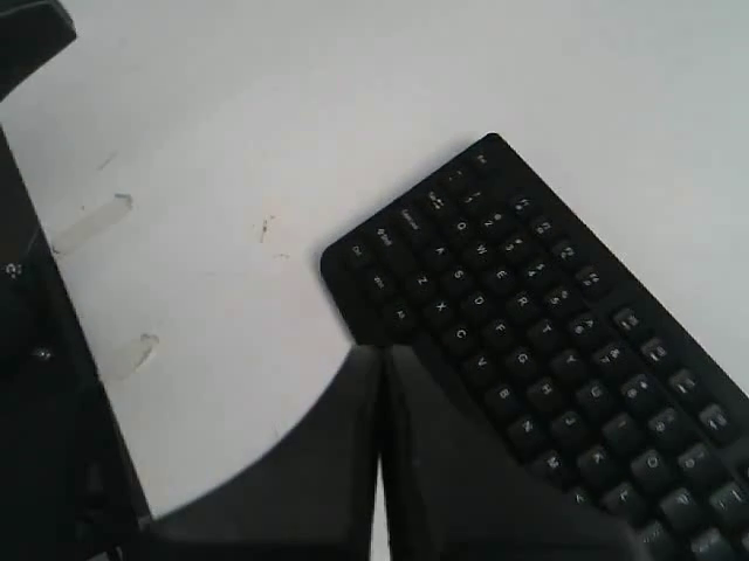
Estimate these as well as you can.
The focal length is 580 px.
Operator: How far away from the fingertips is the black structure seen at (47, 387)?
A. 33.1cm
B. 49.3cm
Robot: A
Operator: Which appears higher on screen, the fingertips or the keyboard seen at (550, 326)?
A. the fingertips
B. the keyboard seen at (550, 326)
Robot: B
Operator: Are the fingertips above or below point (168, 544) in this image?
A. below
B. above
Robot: B
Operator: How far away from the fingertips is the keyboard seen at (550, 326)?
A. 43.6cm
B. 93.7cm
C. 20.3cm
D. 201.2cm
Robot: C
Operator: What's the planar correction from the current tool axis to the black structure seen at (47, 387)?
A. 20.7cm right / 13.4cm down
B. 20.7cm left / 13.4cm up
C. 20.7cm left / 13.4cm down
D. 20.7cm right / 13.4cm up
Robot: C
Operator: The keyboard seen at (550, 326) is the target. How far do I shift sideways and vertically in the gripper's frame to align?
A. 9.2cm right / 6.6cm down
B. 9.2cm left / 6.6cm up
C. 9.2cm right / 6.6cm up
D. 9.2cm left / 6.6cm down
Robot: A
